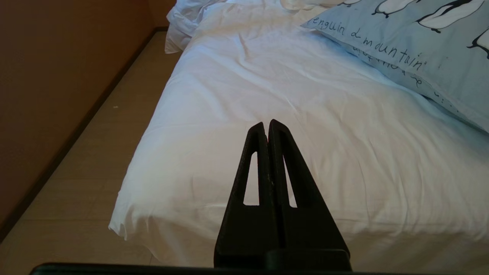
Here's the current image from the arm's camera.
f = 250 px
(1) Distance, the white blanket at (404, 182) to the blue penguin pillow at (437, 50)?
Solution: 24.6 cm
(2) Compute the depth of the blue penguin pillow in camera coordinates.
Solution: 41.6 cm
